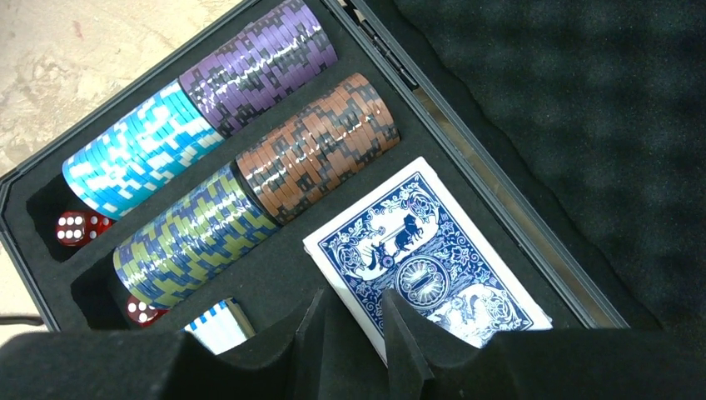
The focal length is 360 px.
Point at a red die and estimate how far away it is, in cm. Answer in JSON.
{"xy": [82, 225], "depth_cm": 18.4}
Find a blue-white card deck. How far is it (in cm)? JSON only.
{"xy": [403, 242], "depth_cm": 15.5}
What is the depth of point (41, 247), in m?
0.179
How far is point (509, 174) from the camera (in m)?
0.159
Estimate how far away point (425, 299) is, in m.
0.152
